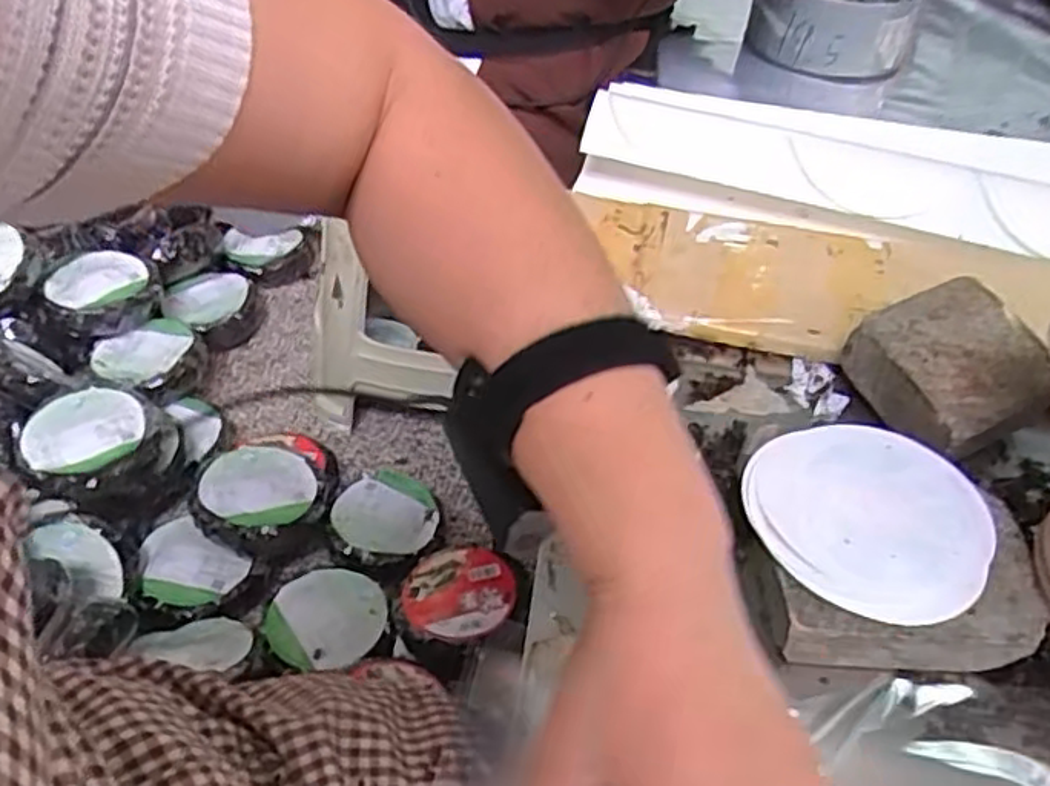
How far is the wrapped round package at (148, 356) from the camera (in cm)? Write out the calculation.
Edges: (96, 374), (194, 335)
Physical size ≈ 16.5 cm
Size in the image = sqrt((194 - 96)^2 + (374 - 335)^2) = 105 px
Focal length ≈ 880 px
Distance from the camera = focal length * physical size / size in the image = 880 * 16.5 / 105 = 138.3 cm
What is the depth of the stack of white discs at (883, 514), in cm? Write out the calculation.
Edges: (748, 521), (995, 523)
Physical size ≈ 14.3 cm
Size in the image = sqrt((995 - 748)^2 + (523 - 521)^2) = 247 px
Distance from the camera = focal length * physical size / size in the image = 880 * 14.3 / 247 = 50.9 cm
